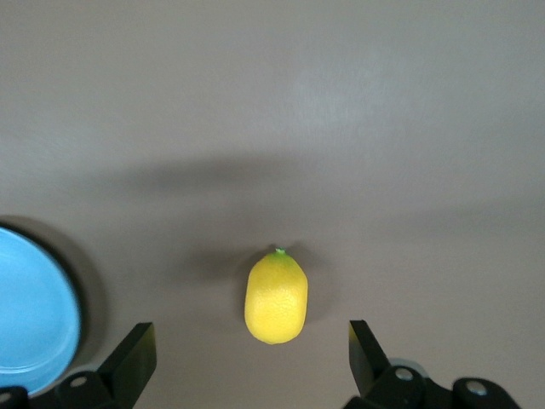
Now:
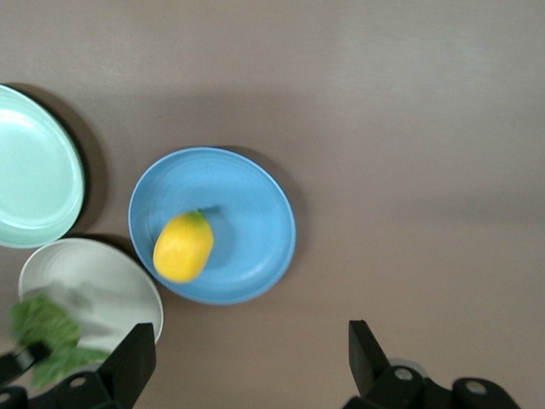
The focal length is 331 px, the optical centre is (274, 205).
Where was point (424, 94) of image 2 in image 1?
[184, 135]
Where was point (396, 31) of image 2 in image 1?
[136, 76]
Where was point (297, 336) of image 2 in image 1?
out of view
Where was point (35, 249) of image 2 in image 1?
out of view
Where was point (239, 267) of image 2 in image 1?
[35, 354]
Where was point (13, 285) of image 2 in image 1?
out of view
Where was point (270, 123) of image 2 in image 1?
[35, 188]
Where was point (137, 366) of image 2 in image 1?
on the gripper
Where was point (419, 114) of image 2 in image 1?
[185, 157]
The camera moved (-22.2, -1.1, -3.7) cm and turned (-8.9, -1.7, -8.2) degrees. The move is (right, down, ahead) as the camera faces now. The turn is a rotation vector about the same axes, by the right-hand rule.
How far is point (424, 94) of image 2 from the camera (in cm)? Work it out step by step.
Same point in image 1: (184, 135)
Lens distortion: small
Without the rotation = (184, 135) rotated by (8.9, 1.7, 8.2) degrees = (205, 68)
Parallax in x = 205 - 424 = -219 px
Pixels from centre = 205 - 274 = -69 px
Depth = (focal length · move right - pixels from centre · move ahead) / parallax = (331 · (-22.2) - (-69) · (-3.7)) / (-219) = (-7348.2 - 255.3) / (-219) = -7603.5 / (-219) = 34.7 cm
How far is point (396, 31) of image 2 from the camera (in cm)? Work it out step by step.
Same point in image 1: (136, 76)
Lens distortion: small
Without the rotation = (136, 76) rotated by (8.9, 1.7, 8.2) degrees = (162, -5)
Parallax in x = 162 - 396 = -234 px
Pixels from centre = 162 - 274 = -112 px
Depth = (focal length · move right - pixels from centre · move ahead) / parallax = (331 · (-22.2) - (-112) · (-3.7)) / (-234) = (-7348.2 - 414.4) / (-234) = -7762.6 / (-234) = 33.2 cm
